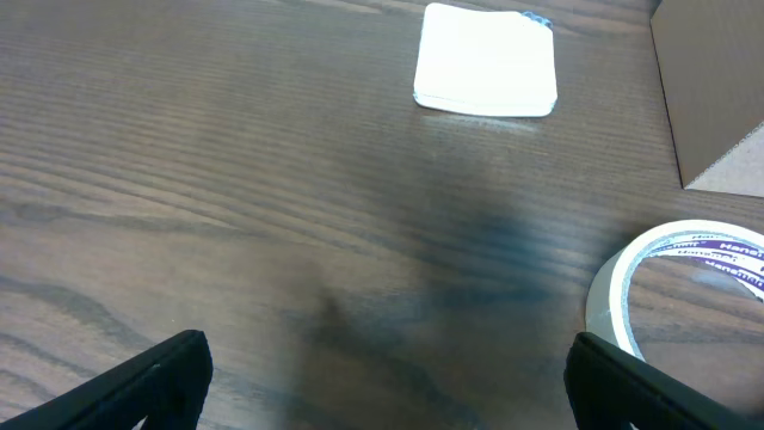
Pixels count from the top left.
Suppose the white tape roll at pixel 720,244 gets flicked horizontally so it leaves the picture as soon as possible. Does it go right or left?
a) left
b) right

b)

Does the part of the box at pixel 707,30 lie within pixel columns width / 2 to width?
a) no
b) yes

b)

